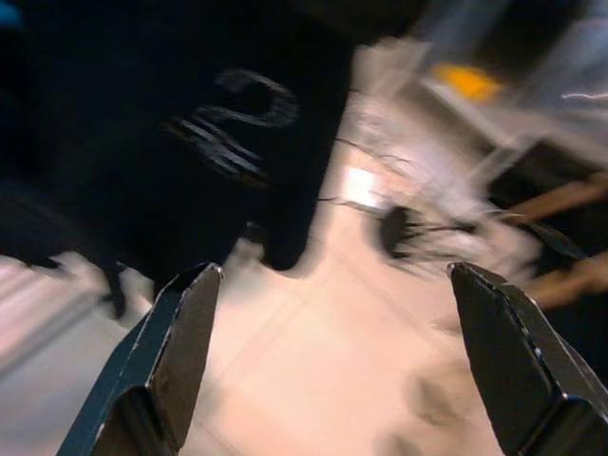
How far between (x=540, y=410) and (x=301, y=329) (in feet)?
2.936

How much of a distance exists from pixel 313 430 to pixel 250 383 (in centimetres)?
17.0

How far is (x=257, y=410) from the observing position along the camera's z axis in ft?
2.693

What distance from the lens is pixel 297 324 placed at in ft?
3.076

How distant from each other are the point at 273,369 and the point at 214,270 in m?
0.823

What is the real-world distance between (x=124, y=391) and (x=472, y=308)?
0.080m

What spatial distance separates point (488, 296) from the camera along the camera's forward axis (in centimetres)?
9.1

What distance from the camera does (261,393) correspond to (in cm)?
83.8

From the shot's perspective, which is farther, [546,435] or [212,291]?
[212,291]

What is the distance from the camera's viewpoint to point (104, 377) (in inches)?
2.68

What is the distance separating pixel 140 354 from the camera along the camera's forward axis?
7.1 cm

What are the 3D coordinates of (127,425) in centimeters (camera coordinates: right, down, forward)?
(-3.1, 3.4, 6.5)

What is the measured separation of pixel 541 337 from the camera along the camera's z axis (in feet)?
0.245

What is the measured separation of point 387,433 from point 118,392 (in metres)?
0.951

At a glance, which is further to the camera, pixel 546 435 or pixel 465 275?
pixel 465 275

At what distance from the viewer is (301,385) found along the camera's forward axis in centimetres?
87.1

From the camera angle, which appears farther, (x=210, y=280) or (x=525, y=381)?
(x=210, y=280)

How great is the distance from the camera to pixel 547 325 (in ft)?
0.254

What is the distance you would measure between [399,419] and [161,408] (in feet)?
3.157

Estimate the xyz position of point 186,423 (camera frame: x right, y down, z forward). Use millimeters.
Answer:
(-27, 43, 84)

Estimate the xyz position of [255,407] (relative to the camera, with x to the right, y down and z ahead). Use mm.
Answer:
(-114, 386, 822)
